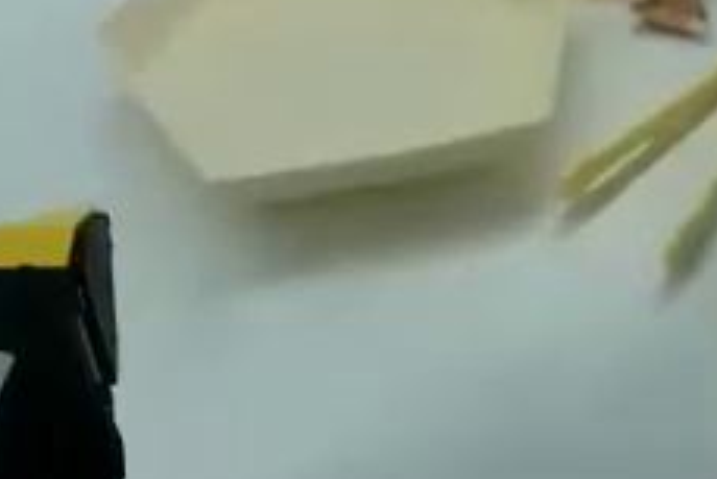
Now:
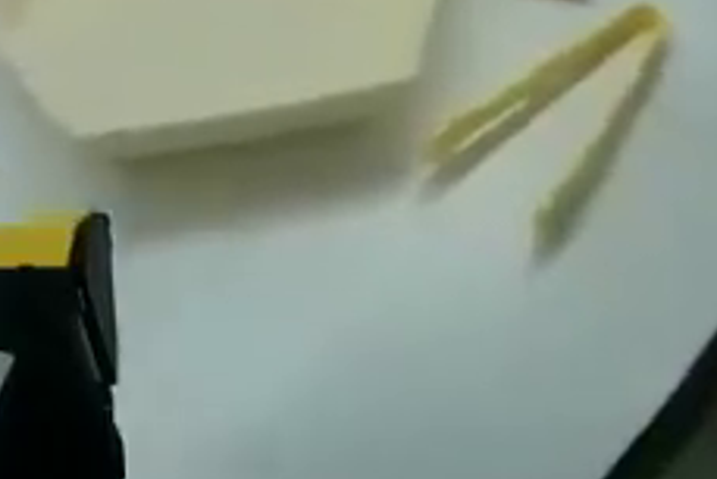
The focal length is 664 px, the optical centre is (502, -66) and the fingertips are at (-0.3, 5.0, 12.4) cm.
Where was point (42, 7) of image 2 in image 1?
[165, 64]
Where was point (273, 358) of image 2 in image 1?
[408, 390]
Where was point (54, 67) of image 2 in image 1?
[189, 114]
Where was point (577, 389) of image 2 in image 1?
[700, 420]
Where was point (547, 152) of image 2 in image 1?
[673, 190]
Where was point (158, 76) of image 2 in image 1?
[292, 124]
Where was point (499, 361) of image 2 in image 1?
[627, 393]
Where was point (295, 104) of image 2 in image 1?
[430, 148]
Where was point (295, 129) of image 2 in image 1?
[428, 172]
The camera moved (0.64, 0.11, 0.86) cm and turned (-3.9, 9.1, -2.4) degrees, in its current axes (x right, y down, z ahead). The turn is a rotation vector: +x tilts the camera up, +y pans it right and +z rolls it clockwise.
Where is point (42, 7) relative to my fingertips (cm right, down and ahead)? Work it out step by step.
In image 1: (165, 64)
Lens distortion: too large to triangulate
Depth by eye ~ 24.0 cm
Right of the camera ~ -20.3 cm
Down from the camera ~ 3.2 cm
From the fingertips = (right, down, depth) - fingertips = (-20.3, 3.2, 24.0) - (-0.3, 5.0, 12.4) = (-20.0, -1.8, 11.6) cm
Between the fingers? no
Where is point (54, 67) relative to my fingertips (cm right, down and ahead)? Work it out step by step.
In image 1: (189, 114)
Lens distortion: too large to triangulate
Depth by eye ~ 21.5 cm
Right of the camera ~ -17.7 cm
Down from the camera ~ 5.3 cm
From the fingertips = (right, down, depth) - fingertips = (-17.7, 5.3, 21.5) - (-0.3, 5.0, 12.4) = (-17.4, 0.3, 9.1) cm
Between the fingers? no
